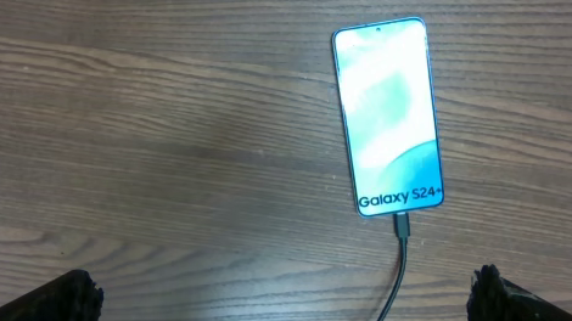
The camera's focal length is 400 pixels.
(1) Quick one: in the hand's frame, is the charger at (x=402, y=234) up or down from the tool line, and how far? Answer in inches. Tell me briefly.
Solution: Move 5.5 in down.
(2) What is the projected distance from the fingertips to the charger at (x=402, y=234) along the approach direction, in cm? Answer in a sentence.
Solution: Along the tool axis, the charger at (x=402, y=234) sits beyond the tool tip by 20.5 cm.
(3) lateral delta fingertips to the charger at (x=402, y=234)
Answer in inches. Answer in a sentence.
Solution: Taken left-right from the claw, the charger at (x=402, y=234) is located 3.8 in to the right.
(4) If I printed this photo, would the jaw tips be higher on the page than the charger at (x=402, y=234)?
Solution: No.
